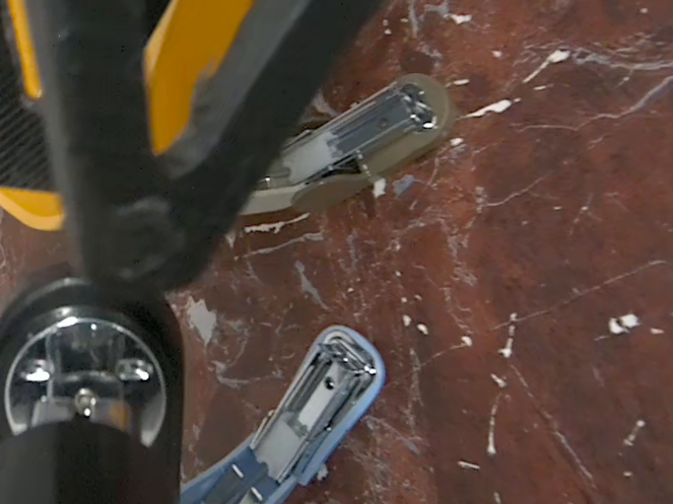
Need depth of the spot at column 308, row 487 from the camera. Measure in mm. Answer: 294 millimetres
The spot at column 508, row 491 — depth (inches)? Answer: 10.3 inches
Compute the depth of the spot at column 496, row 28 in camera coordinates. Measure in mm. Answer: 274 millimetres
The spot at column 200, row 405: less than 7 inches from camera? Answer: no
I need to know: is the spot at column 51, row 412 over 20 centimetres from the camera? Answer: no
